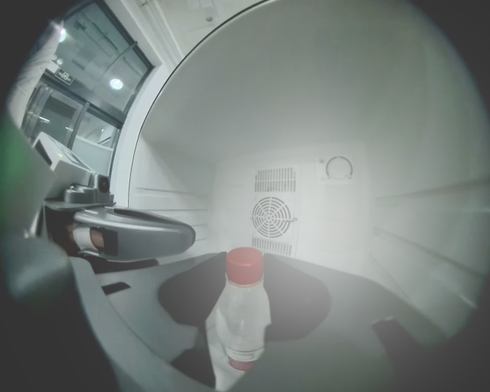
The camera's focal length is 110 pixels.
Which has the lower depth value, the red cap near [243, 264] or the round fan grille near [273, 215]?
red cap
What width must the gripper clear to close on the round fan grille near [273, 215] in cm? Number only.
8.2
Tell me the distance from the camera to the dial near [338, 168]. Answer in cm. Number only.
16.3
